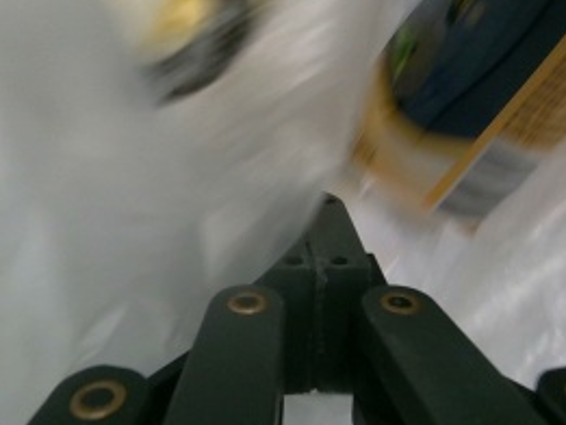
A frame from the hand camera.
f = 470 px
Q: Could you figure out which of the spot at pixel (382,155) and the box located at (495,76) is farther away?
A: Of the spot at pixel (382,155) and the box located at (495,76), the one sitting further away is the spot at pixel (382,155).
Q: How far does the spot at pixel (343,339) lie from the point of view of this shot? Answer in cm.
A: The spot at pixel (343,339) has a depth from the camera of 7.9 cm.
